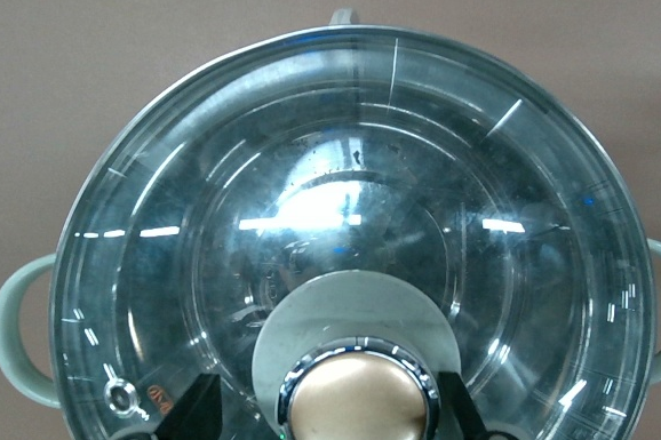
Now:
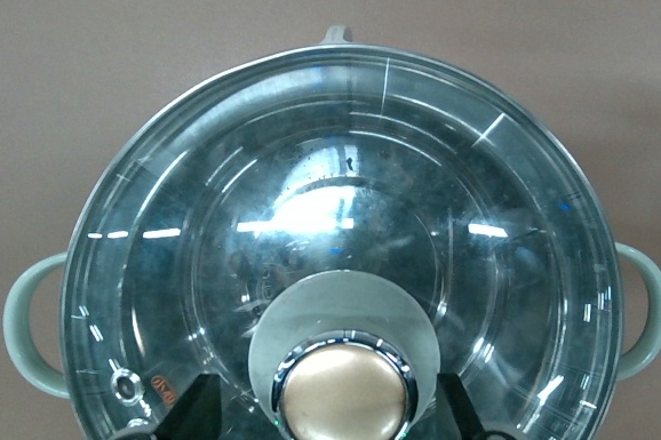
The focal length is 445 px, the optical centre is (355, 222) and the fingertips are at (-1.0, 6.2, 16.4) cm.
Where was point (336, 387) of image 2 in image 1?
[349, 400]
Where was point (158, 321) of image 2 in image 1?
[155, 326]
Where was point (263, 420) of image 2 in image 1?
[268, 432]
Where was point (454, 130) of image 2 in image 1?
[469, 119]
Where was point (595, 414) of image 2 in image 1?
[625, 423]
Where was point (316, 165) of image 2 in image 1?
[321, 158]
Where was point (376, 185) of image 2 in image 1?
[386, 180]
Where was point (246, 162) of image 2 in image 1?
[248, 156]
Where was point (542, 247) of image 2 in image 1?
[565, 245]
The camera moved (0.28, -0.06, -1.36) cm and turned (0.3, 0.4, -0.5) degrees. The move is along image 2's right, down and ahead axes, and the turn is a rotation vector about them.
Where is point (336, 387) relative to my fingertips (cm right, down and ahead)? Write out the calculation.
Same point in image 1: (349, 400)
Lens distortion: small
Without the rotation = (349, 400) rotated by (-0.3, -0.4, 0.5) degrees = (344, 403)
Shift in y = 403 - 387 = 16 px
Pixels from centre = 403 - 222 = 181 px
Depth = (focal length · move down - pixels from centre · move ahead) / shift = (445 · (-0.06) - 181 · (-1.36)) / 16 = (-26.7 - (-246.16)) / 16 = 219.46 / 16 = 13.7 cm
Right of the camera = (x - centre x) · depth / focal length = (336 - 355) · 13.7 / 445 = -0.6 cm
Down from the camera = (y - centre y) · depth / focal length = (387 - 222) · 13.7 / 445 = 5.1 cm
Offset = (right, down, depth) - fingertips = (-0.6, 5.1, 13.7) - (-1.0, 6.2, 16.4) = (0.4, -1.1, -2.7) cm
Between the fingers? maybe
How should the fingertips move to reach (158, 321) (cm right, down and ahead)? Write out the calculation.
Same point in image 1: (155, 326)
Lens distortion: small
Without the rotation = (155, 326) rotated by (-0.3, -0.4, 0.5) degrees = (150, 327)
Shift in x = 150 - 158 = -8 px, too small to triangulate
Depth by eye ≈ 19.7 cm
Right of the camera = (x - centre x) · depth / focal length = (158 - 355) · 19.7 / 445 = -8.7 cm
Down from the camera = (y - centre y) · depth / focal length = (321 - 222) · 19.7 / 445 = 4.4 cm
Offset = (right, down, depth) - fingertips = (-8.7, 4.4, 19.7) - (-1.0, 6.2, 16.4) = (-7.7, -1.8, 3.3) cm
Between the fingers? no
